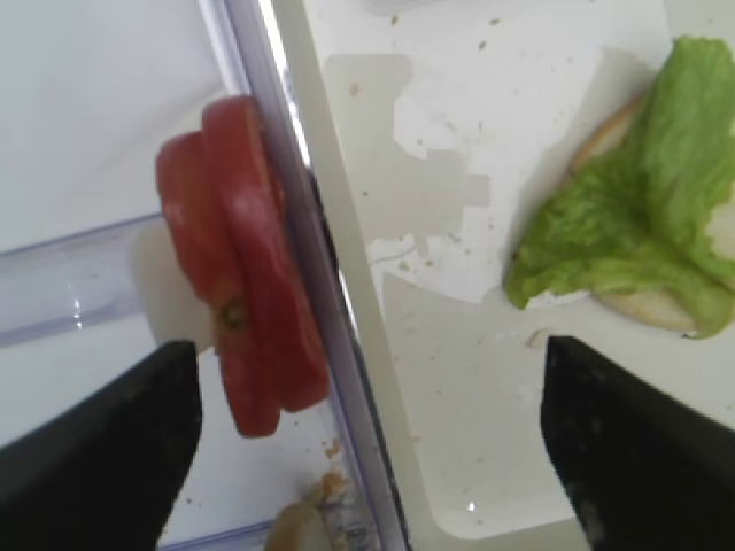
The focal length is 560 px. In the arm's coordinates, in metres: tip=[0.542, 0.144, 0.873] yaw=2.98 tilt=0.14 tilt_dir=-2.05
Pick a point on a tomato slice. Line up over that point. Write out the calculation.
Tomato slice: pixel (202, 241)
Spot straight below the gripper: (359, 266)
Error right in the image: about -0.041 m
Error up in the image: about 0.024 m
Image right, in the arm's axes = (cos(yaw), sin(yaw)) = (cos(2.98), sin(2.98)) = (-0.987, 0.161)
Image up, in the arm's axes = (-sin(yaw), cos(yaw)) = (-0.161, -0.987)
Move = error right * image right + error up * image up = -0.041 * (-0.987, 0.161) + 0.024 * (-0.161, -0.987) = (0.037, -0.030) m
Target = tip + move = (0.542, 0.144) + (0.037, -0.030) = (0.579, 0.114) m
Distance to move = sqrt(0.037^2 + (-0.030)^2) = 0.048 m
Lined up already (within 0.02 m)? 0.048 >= 0.02, so no
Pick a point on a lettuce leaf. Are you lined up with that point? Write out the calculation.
Lettuce leaf: pixel (621, 230)
Spot straight below the gripper: (359, 266)
Error right in the image: about 0.088 m
Error up in the image: about 0.016 m
Image right, in the arm's axes = (cos(yaw), sin(yaw)) = (cos(2.98), sin(2.98)) = (-0.987, 0.161)
Image up, in the arm's axes = (-sin(yaw), cos(yaw)) = (-0.161, -0.987)
Move = error right * image right + error up * image up = 0.088 * (-0.987, 0.161) + 0.016 * (-0.161, -0.987) = (-0.089, -0.002) m
Target = tip + move = (0.542, 0.144) + (-0.089, -0.002) = (0.453, 0.142) m
Distance to move = sqrt((-0.089)^2 + (-0.002)^2) = 0.089 m
Lined up (within 0.02 m)? 0.089 >= 0.02, so no
